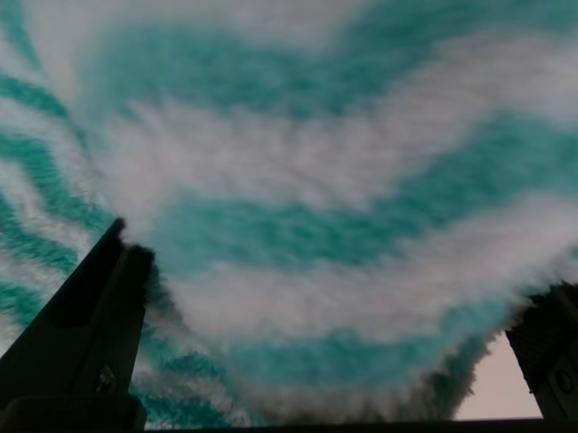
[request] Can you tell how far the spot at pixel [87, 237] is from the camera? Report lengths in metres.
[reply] 0.125 m
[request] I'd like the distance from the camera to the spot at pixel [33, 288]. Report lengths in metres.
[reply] 0.127 m
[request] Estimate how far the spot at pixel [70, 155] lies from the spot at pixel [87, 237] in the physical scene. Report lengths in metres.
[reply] 0.027 m
